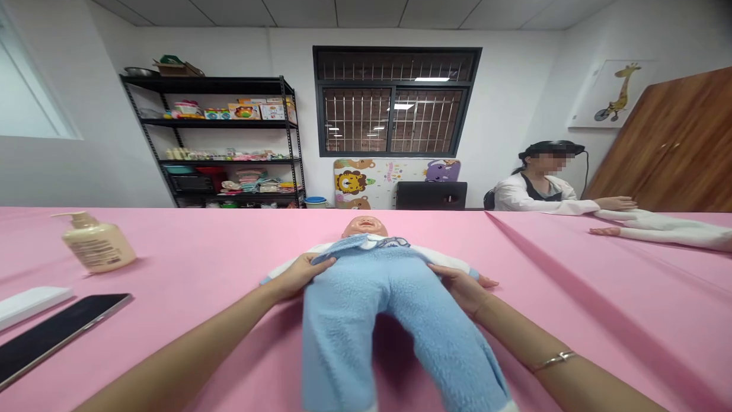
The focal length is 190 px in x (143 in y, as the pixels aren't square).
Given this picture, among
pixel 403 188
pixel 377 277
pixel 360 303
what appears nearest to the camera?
pixel 360 303

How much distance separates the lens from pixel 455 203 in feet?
8.628

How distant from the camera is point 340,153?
223.4 cm

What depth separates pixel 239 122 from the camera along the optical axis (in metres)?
1.890

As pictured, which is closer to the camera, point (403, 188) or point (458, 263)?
point (458, 263)

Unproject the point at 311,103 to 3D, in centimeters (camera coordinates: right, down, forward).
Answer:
(-59.7, -148.3, 200.6)

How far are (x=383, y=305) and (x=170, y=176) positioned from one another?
128.41 inches

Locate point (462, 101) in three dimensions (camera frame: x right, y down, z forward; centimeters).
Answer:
(107.9, -156.4, 219.6)

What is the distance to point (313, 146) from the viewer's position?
2155mm

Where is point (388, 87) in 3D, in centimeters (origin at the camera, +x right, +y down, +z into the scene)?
(23.4, -167.4, 201.2)

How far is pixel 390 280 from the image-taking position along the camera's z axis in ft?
0.803

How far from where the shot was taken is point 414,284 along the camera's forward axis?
9.48 inches

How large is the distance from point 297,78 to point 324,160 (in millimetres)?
1088

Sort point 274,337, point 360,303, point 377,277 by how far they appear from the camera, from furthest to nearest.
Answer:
point 274,337 > point 377,277 > point 360,303

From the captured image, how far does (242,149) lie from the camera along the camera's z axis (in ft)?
6.806

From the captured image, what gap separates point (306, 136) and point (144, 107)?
1618mm

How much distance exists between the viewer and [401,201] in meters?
2.504

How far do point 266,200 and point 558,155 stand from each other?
2.569 m

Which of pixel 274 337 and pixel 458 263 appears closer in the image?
pixel 274 337

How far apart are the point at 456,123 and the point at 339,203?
190.8 centimetres

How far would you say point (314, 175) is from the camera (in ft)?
7.612

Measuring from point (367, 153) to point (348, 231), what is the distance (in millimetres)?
2060
